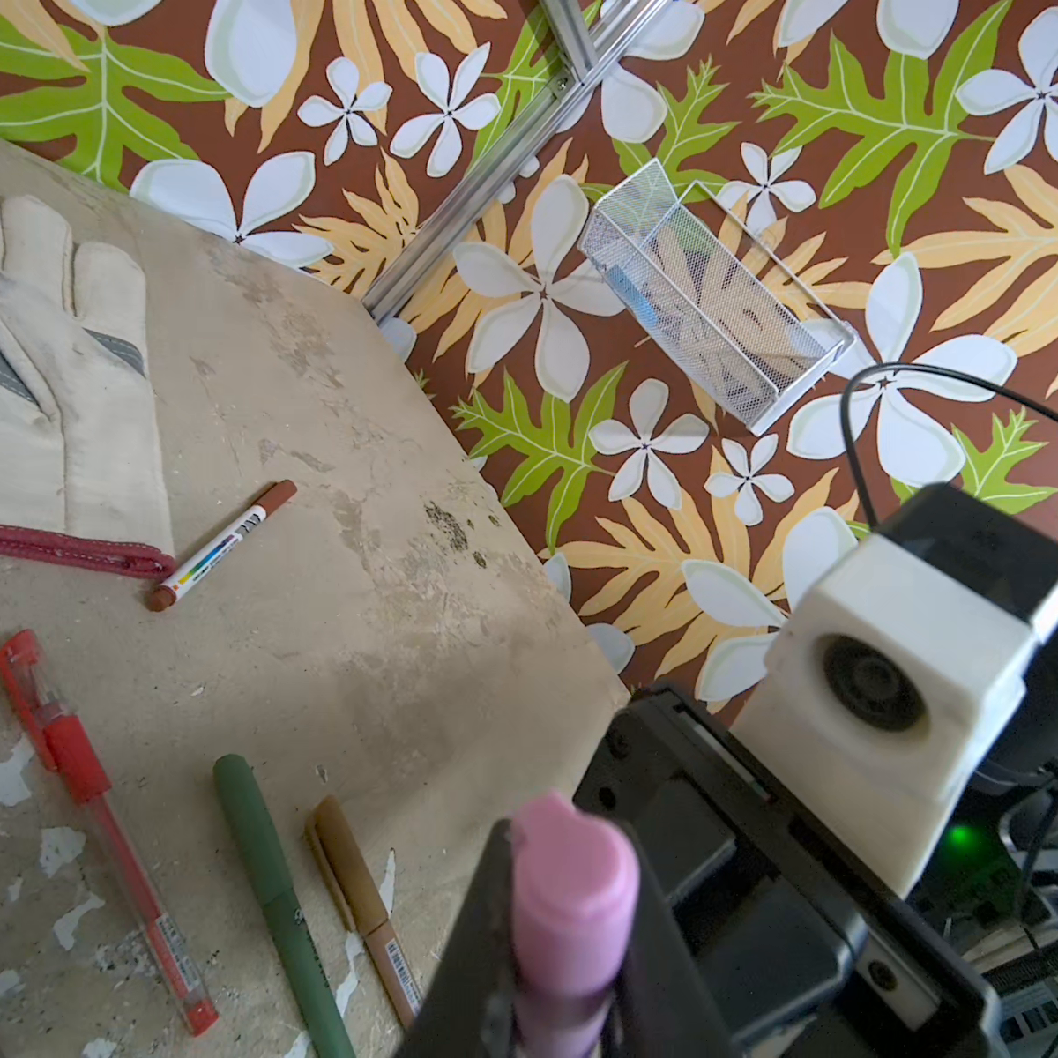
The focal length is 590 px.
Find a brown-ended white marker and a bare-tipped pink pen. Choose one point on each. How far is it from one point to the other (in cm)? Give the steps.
Brown-ended white marker: pixel (283, 490), depth ~ 38.8 cm
Bare-tipped pink pen: pixel (577, 865), depth ~ 5.5 cm
Gap across the image ~ 18.8 cm
Depth gap = 38.8 - 5.5 = 33.3 cm
Total distance = sqrt(gap across the image**2 + depth gap**2) = sqrt(18.8**2 + 33.3**2) = 38.2 cm
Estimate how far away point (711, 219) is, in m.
0.69
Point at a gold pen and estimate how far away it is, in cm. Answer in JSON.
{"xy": [330, 835], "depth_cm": 26.9}
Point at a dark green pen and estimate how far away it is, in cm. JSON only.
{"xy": [236, 784], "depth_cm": 24.8}
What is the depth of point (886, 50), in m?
0.62
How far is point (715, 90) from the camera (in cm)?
68.2
